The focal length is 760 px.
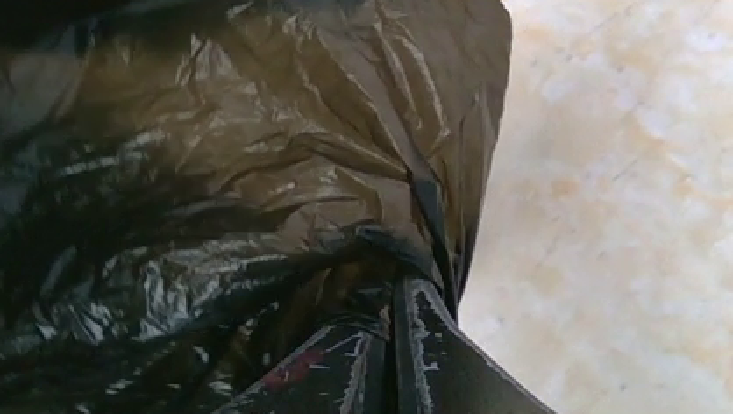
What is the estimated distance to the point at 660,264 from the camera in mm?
376

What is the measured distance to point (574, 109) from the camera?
405 millimetres

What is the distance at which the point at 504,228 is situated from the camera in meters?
0.41

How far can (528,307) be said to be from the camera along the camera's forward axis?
39.6cm

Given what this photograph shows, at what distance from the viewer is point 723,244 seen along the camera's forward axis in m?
0.37

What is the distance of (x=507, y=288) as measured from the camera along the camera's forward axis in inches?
15.80

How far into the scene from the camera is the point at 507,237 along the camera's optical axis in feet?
1.33

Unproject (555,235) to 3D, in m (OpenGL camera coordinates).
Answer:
(0.100, -0.015, -0.397)

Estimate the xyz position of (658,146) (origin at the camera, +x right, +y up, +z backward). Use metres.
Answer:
(0.153, 0.032, -0.386)

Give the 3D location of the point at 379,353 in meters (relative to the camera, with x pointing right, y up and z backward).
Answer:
(0.002, -0.019, -0.101)

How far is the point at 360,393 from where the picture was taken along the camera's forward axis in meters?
0.09

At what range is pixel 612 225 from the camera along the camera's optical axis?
1.272 feet
